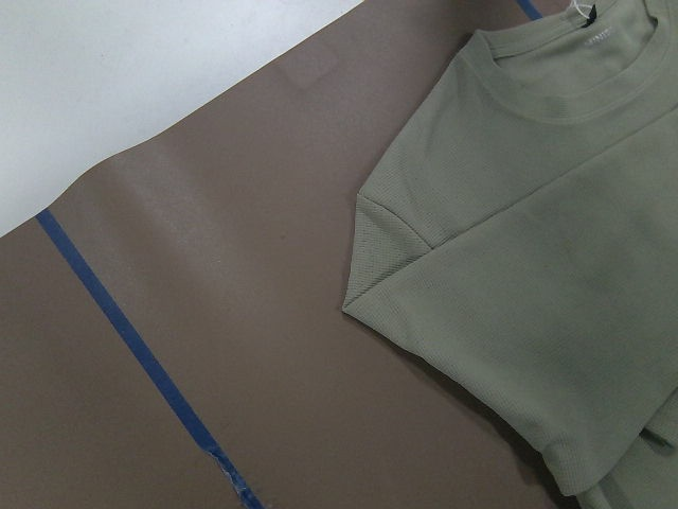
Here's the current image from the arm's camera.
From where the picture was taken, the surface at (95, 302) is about 331 millimetres away.
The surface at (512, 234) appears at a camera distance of 362 millimetres.
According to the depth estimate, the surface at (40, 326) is 326 millimetres from the camera.
